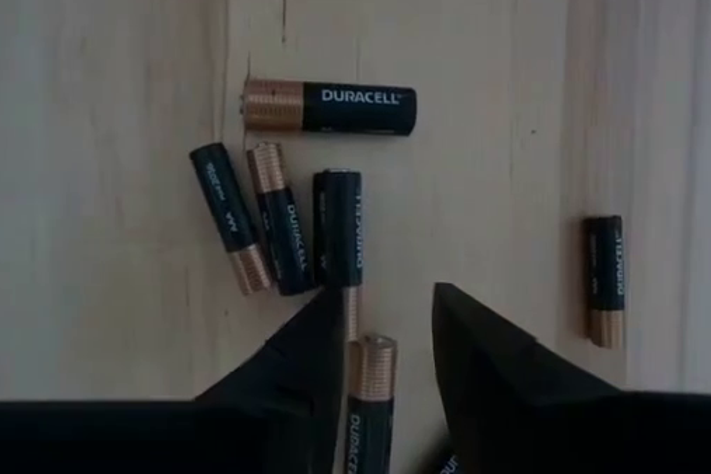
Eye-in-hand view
[INFO] sideways alignment to the black-and-copper AA battery at x=602, y=227: 3.0 inches to the right
[INFO] the black-and-copper AA battery at x=602, y=227 forward distance from tips along the tool axis: 1.6 inches
